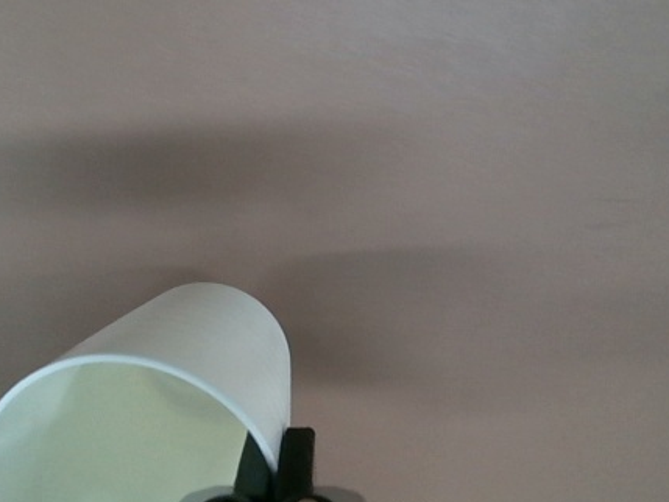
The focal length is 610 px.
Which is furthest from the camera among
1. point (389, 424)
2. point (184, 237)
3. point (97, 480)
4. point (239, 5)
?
point (389, 424)

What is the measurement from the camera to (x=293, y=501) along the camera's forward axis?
0.119 metres

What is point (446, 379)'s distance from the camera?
0.269 metres

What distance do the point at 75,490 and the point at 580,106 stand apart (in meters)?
0.224

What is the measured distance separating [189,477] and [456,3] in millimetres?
196

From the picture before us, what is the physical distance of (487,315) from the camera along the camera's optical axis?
0.858 ft

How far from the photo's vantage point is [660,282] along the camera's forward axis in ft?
0.854

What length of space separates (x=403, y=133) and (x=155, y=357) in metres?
0.140

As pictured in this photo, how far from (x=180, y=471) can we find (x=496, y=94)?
0.181 m

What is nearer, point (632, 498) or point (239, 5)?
point (239, 5)

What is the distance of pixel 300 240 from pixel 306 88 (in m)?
0.061

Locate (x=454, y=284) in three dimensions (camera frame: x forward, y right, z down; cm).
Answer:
(25.7, 5.1, 1.4)

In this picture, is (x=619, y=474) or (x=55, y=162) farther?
(x=619, y=474)

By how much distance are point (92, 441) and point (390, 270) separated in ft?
0.429

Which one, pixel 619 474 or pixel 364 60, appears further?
pixel 619 474

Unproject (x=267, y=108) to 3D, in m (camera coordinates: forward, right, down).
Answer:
(0.235, -0.026, -0.056)

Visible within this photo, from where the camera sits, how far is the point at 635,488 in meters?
0.287

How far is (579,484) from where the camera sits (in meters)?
0.285

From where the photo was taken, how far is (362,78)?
0.234 m

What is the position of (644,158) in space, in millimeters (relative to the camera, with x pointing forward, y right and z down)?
(246, 126, -38)

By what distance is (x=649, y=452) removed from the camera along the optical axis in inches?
11.10

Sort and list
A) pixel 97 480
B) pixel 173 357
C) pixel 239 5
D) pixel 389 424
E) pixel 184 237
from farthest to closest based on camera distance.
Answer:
1. pixel 389 424
2. pixel 184 237
3. pixel 239 5
4. pixel 97 480
5. pixel 173 357

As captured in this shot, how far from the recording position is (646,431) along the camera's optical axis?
0.279 meters
